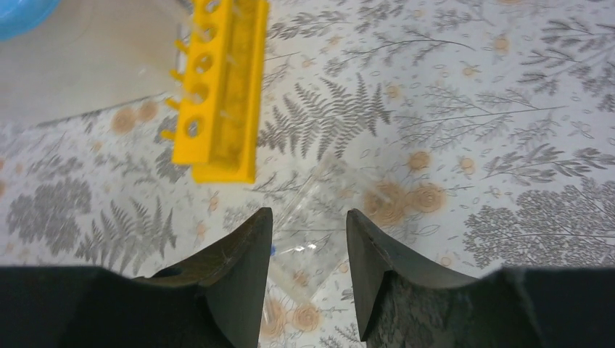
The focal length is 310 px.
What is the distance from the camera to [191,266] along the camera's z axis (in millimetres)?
79

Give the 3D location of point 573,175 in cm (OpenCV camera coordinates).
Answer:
(24.0, -0.2, 28.3)

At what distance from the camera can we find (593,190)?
0.907ft

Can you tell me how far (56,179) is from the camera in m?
0.44

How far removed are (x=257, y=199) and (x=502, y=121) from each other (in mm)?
267

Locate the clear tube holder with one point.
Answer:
(326,210)

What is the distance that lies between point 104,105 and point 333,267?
37.1cm

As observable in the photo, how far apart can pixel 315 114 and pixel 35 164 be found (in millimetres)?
429

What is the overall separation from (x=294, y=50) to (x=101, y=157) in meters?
0.30

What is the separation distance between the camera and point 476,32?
12.91 inches

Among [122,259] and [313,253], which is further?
[122,259]

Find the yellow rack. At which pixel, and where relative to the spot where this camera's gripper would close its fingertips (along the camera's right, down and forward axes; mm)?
[218, 94], offset (-85, -95, 141)

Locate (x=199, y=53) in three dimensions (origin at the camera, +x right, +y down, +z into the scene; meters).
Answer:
(-0.107, -0.120, 0.301)

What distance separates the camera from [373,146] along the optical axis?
0.34 metres

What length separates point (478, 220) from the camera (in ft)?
0.97

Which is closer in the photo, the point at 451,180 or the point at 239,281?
the point at 239,281

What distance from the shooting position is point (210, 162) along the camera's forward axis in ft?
0.92

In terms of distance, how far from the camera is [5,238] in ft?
1.47

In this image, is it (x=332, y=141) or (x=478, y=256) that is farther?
(x=332, y=141)
